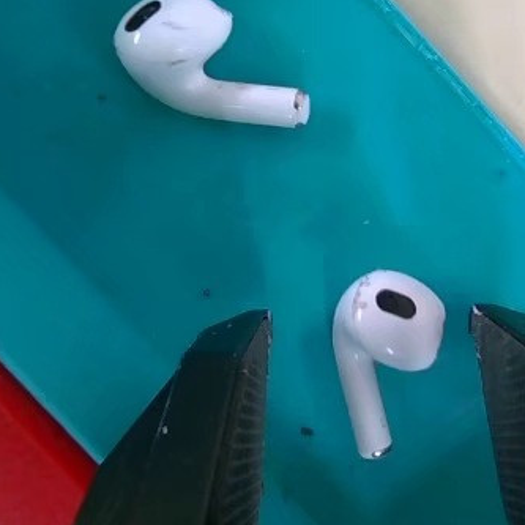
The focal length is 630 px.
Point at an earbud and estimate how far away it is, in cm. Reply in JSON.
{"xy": [388, 316], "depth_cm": 10.2}
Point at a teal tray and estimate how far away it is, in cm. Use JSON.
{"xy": [90, 224], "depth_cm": 11.4}
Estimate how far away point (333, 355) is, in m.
0.11
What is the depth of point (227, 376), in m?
0.07
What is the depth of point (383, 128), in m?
0.11
